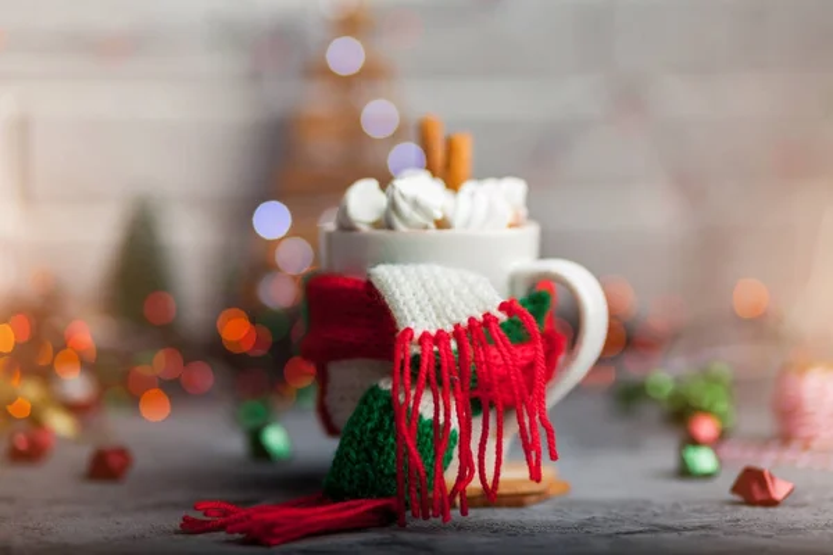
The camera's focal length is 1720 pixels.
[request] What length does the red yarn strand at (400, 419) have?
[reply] Around 70mm.
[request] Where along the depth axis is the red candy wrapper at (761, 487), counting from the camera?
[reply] Around 674mm.
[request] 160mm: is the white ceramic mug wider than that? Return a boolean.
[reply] False
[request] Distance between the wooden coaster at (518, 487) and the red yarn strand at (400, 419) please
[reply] Around 76mm.
